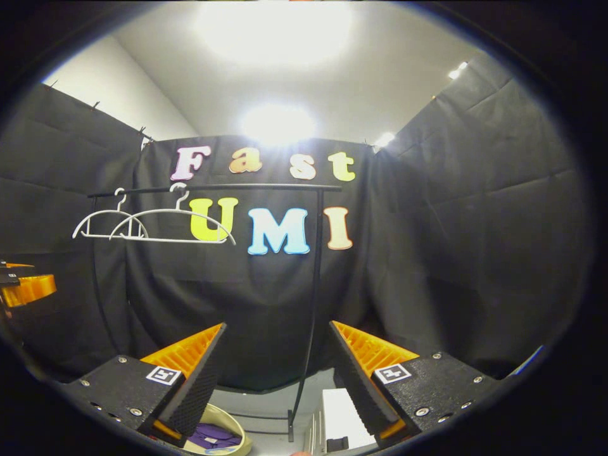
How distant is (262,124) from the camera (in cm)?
285.4

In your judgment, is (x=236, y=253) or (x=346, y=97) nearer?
(x=236, y=253)

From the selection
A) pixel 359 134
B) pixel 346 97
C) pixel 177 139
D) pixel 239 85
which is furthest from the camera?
pixel 359 134

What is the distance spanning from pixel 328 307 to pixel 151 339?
1184 mm

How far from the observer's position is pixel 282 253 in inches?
43.14

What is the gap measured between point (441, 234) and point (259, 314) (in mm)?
969

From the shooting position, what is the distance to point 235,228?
1.099m

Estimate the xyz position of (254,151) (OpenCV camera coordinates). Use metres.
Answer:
(-0.327, -0.605, 1.292)

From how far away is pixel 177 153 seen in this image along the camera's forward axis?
1189 mm

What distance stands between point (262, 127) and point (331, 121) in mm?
1129

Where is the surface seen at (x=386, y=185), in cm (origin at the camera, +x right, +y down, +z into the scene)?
(50.6, -28.8, 114.0)

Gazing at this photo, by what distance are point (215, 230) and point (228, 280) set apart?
1.098 ft

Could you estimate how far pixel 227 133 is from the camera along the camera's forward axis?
119.04 inches

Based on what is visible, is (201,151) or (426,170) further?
(201,151)

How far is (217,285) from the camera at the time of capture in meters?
0.983

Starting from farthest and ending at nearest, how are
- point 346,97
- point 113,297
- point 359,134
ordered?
point 359,134 > point 346,97 > point 113,297

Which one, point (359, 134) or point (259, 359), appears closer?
point (259, 359)

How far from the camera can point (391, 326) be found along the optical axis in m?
0.757

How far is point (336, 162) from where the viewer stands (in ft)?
4.430

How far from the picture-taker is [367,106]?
7.544 feet

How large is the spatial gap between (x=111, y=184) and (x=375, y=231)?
171.4 cm

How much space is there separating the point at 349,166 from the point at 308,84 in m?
1.661

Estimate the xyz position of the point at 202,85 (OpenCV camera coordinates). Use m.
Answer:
(-1.209, -2.101, 1.734)
